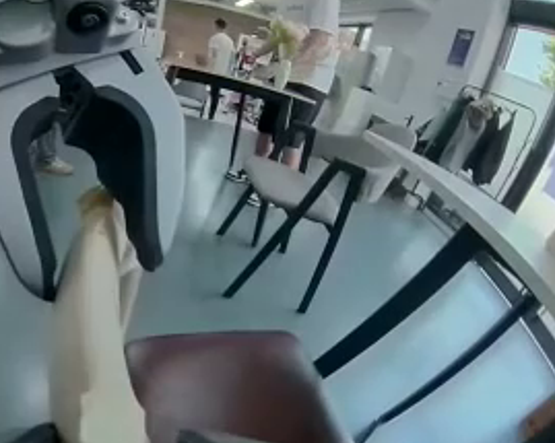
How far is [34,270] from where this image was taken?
3.75 inches

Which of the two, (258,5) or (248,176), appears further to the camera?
(258,5)

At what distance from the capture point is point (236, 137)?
8.783ft

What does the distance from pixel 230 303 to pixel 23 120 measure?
4.023 feet

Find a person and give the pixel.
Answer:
(304, 5)

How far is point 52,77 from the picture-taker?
108 mm

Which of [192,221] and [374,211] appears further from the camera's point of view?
[374,211]

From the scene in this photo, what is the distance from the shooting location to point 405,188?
4.538 meters

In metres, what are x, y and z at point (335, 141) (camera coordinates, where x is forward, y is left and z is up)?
(1.512, -0.265, 0.354)

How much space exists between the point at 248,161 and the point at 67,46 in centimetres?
127.9

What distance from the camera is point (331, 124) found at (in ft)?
16.194

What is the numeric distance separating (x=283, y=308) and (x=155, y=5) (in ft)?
13.636

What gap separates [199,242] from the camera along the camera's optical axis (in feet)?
5.074

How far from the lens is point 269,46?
1497 millimetres

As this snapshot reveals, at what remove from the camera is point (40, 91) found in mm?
103

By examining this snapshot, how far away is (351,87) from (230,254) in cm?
413.5

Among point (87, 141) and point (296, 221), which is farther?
point (296, 221)

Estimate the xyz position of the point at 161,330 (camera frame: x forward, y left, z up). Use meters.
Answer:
(0.983, 0.376, -0.377)

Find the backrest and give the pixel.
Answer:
[238,392]
